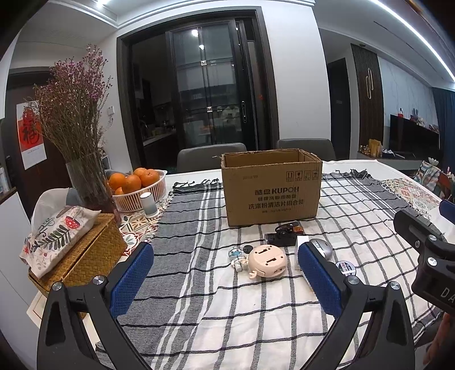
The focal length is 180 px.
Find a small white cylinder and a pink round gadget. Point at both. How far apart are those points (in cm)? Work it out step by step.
Small white cylinder: at (149, 205), depth ≈ 49.4 cm
Pink round gadget: at (267, 260), depth ≈ 27.2 cm
Gap in the image plane ≈ 30.9 cm
Depth gap = 49.4 - 27.2 = 22.2 cm
Distance = √(gap in the image plane² + depth gap²) = √(30.9² + 22.2²) = 38.0 cm
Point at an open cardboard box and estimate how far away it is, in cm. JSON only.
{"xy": [271, 187], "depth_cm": 36.9}
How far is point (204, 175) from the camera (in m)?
0.801
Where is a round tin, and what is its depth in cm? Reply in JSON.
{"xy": [345, 266], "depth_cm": 23.8}
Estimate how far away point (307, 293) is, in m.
0.230
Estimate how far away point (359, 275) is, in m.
0.225
